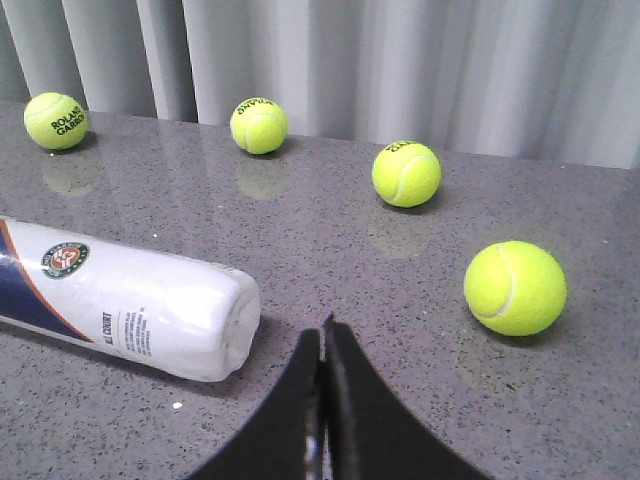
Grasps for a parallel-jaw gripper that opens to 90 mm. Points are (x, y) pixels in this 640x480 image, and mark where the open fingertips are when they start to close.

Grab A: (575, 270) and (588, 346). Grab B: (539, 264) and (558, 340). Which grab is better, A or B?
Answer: B

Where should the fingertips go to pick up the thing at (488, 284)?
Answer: [[453, 282], [576, 297]]

